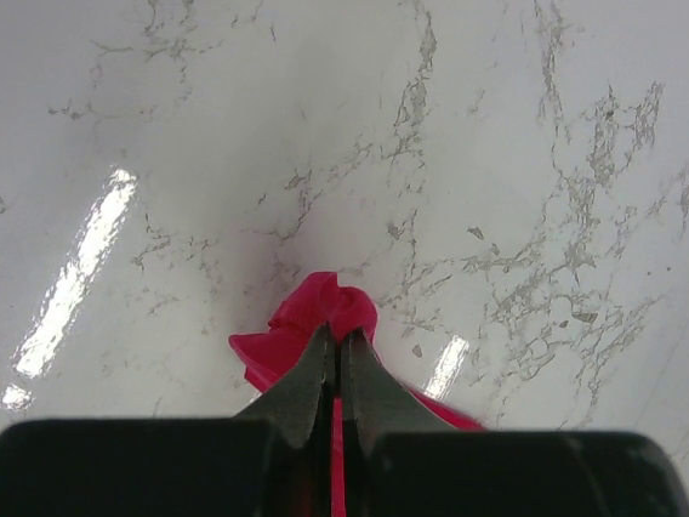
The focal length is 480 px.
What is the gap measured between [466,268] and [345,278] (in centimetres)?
8.9

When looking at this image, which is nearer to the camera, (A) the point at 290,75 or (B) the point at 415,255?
(A) the point at 290,75

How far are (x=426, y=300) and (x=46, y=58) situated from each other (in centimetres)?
25.5

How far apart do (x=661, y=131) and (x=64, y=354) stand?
1.460 ft

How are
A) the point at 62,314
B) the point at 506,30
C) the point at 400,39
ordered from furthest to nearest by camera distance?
the point at 506,30
the point at 400,39
the point at 62,314

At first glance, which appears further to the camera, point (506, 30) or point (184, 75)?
point (506, 30)

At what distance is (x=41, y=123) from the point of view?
0.238 metres

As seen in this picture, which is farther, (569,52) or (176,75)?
(569,52)

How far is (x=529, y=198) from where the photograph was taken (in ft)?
1.117

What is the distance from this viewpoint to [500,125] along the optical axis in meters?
0.324

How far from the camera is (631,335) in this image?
39.4cm

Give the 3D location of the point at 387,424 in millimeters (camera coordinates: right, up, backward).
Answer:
(7, -26, -74)

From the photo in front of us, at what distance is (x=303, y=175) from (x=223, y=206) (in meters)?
0.051

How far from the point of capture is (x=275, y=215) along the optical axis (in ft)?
0.929

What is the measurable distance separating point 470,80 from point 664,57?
0.566ft

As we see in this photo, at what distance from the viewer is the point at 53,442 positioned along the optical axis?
0.033 m

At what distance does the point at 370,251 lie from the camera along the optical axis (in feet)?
1.004

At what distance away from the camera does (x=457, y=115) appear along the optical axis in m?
0.313

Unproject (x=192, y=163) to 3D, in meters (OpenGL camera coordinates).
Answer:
(-0.084, 0.052, -0.264)

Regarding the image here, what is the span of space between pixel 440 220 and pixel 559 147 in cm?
10.8

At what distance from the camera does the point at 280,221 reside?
284mm

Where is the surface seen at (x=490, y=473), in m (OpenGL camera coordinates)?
(0.010, -0.014, -0.031)

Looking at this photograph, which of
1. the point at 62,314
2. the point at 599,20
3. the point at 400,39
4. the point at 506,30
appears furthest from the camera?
the point at 599,20
